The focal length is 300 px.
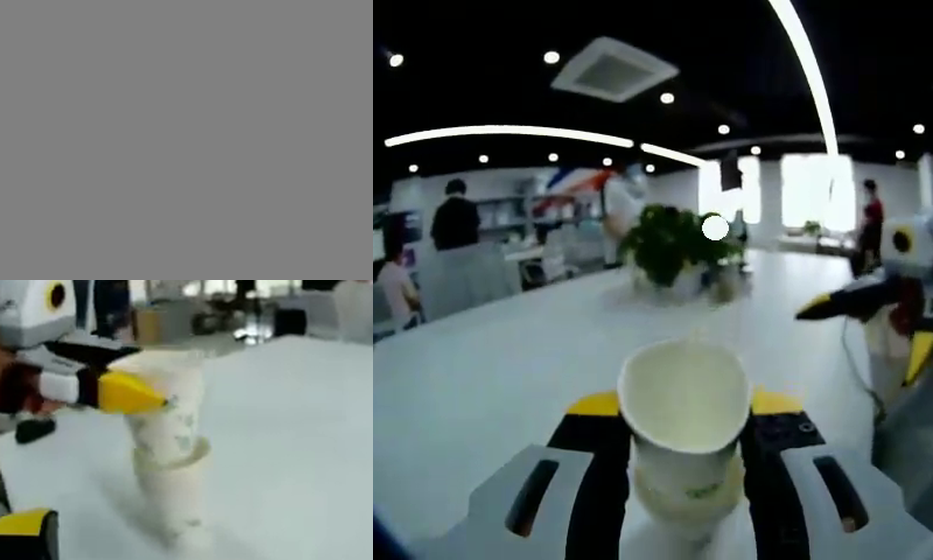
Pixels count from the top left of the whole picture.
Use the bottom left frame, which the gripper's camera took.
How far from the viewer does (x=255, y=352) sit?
1.008 meters

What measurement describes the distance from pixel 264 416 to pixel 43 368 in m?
0.424

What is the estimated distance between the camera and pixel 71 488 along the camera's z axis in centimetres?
40.4

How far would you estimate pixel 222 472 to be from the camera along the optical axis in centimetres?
40.5

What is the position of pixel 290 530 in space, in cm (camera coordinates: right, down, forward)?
(10.5, 12.0, 28.7)

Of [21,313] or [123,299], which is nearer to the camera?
[21,313]

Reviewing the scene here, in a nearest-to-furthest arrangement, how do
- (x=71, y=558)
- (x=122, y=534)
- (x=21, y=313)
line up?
(x=21, y=313), (x=71, y=558), (x=122, y=534)

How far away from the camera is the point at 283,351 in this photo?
3.288 feet

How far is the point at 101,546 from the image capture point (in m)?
0.300

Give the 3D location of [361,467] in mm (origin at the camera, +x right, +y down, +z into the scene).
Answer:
(234, 71, 354)

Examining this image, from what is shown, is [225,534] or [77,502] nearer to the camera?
[225,534]

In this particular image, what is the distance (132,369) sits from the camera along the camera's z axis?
0.706ft

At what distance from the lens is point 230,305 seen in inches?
206.99

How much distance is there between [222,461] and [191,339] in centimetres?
511.5

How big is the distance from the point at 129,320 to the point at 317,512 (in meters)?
5.927

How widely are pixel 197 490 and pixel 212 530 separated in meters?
0.081

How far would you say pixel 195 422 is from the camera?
0.776ft
